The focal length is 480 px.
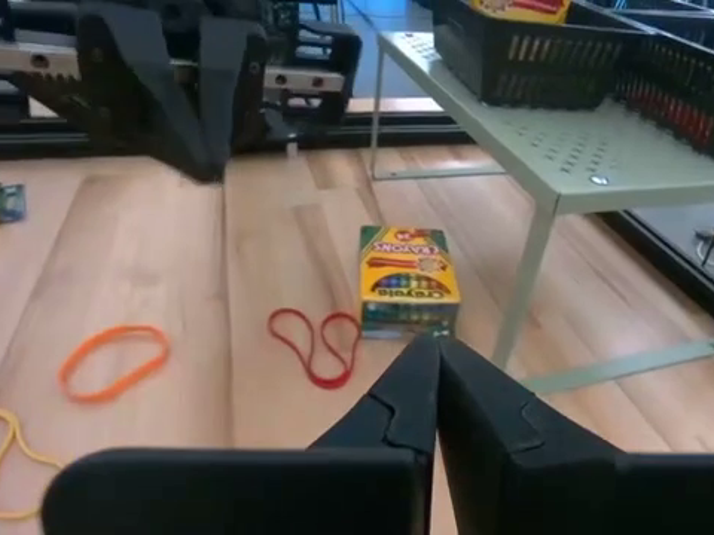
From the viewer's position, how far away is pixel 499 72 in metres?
0.294

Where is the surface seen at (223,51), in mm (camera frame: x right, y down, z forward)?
(-57, -93, 211)

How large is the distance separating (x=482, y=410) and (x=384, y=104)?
2.196 feet

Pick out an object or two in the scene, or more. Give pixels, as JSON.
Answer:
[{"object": "orange band", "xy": [115, 361]}, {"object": "red band", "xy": [329, 382]}]

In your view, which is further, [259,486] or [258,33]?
[258,33]

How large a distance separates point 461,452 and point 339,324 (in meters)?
0.284

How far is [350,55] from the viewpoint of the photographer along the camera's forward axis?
0.261m

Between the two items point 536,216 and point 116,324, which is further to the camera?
point 116,324

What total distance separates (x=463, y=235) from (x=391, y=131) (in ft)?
0.710

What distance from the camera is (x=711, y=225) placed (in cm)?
215.2

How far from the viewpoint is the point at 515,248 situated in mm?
451

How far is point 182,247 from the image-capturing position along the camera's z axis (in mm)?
426

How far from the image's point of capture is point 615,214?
0.487 metres

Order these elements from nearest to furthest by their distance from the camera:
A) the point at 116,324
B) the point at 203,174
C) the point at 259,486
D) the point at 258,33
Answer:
the point at 259,486 → the point at 203,174 → the point at 258,33 → the point at 116,324

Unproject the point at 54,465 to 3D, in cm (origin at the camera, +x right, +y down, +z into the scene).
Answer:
(-15.9, 10.5, 26.5)

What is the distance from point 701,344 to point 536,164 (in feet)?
0.783

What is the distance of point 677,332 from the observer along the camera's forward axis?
36.7 cm

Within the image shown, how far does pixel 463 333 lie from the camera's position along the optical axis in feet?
1.171
